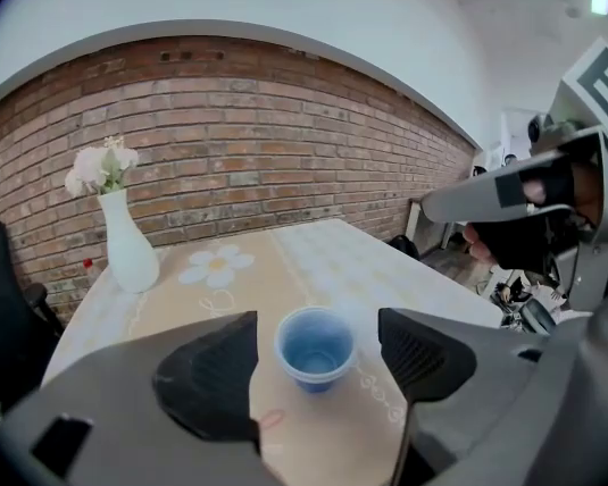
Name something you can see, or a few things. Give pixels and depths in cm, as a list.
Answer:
- cup (316, 348): 19.3 cm

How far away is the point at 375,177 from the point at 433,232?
4.526 ft

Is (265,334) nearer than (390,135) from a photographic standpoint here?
Yes

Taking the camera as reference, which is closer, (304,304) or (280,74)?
(304,304)

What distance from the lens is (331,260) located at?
1.354 ft

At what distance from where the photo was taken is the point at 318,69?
1.726 feet

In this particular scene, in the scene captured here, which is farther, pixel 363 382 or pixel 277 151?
pixel 277 151

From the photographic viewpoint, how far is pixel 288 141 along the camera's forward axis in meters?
0.627

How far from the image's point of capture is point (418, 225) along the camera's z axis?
4.672ft

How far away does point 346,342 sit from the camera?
6.16 inches

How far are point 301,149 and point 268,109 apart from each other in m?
0.208

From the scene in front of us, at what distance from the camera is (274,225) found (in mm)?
758

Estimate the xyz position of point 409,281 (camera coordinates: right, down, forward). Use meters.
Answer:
(0.225, 0.086, 0.327)

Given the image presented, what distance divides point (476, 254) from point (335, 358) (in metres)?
0.183

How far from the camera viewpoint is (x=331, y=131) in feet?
2.236

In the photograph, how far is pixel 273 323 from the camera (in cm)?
25.6

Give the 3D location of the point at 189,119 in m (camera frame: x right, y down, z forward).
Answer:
(-0.401, -0.406, 0.446)

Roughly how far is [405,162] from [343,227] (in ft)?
2.714
